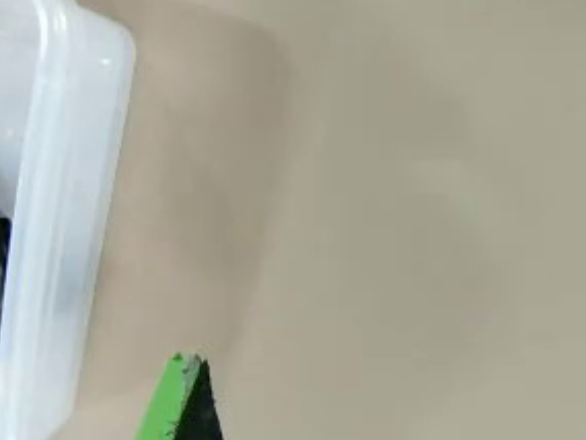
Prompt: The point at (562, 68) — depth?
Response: 386 mm.

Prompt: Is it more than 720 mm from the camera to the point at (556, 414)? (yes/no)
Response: No

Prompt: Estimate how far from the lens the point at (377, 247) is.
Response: 438 mm.

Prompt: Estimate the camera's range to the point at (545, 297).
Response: Its depth is about 407 mm.

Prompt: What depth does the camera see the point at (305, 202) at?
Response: 450 mm from the camera.

